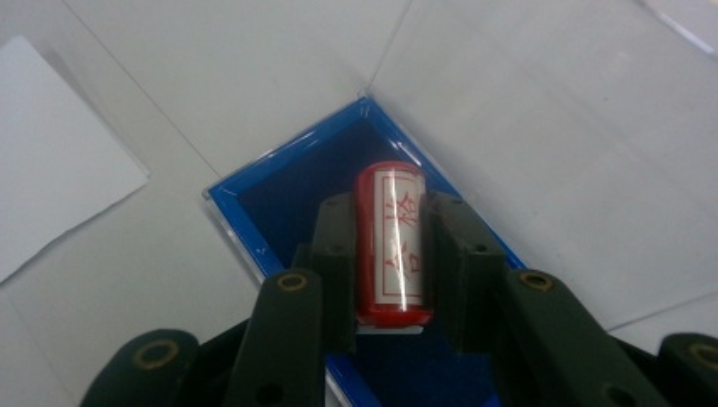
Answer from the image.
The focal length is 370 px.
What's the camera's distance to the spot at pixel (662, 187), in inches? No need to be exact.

From the viewpoint of this photo, the spot at pixel (662, 187) is 7 in away.

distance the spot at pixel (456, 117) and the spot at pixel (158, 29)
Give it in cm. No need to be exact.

distance from the spot at pixel (456, 117) to the spot at pixel (158, 29) is roughly 17 cm

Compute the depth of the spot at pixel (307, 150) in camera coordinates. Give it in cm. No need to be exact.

The distance between the lens and the spot at pixel (307, 150) is 16 cm.

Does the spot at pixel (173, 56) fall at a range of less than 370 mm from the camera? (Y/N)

Y.

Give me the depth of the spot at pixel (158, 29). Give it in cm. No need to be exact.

The spot at pixel (158, 29) lies at roughly 20 cm from the camera.

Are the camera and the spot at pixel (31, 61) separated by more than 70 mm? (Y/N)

Y.

